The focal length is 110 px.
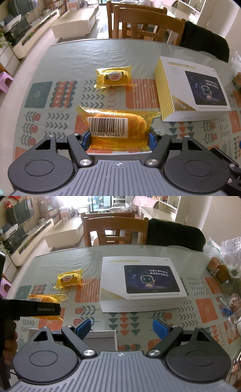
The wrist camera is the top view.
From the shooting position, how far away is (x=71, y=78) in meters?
0.337

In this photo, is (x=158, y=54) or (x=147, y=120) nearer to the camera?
(x=147, y=120)

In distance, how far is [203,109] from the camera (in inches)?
8.83

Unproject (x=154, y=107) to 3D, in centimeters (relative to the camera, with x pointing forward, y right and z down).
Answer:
(30.1, 9.8, 1.1)

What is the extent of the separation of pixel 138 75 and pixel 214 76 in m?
0.279

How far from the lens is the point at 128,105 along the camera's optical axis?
300mm

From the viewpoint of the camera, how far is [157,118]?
0.286 meters

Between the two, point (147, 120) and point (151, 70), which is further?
point (151, 70)

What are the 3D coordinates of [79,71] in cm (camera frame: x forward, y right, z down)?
(34.8, -13.2, -10.4)

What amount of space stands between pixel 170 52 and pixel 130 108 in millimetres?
322

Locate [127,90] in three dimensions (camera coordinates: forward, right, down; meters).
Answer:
(0.322, 0.022, -0.037)

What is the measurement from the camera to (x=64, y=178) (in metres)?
0.044

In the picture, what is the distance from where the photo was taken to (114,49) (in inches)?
15.93

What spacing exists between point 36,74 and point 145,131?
17.47 inches

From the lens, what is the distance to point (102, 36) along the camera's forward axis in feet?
5.471

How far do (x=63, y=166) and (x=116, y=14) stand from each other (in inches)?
25.35

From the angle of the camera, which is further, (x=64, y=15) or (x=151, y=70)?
(x=64, y=15)

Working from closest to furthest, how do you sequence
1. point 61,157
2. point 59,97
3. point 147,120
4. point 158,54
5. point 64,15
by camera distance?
point 61,157
point 147,120
point 59,97
point 158,54
point 64,15

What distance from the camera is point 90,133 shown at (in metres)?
0.117

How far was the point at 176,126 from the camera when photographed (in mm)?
277

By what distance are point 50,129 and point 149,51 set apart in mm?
437

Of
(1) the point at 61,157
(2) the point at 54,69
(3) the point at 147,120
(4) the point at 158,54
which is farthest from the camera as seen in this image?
(4) the point at 158,54

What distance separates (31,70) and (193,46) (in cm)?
203.3
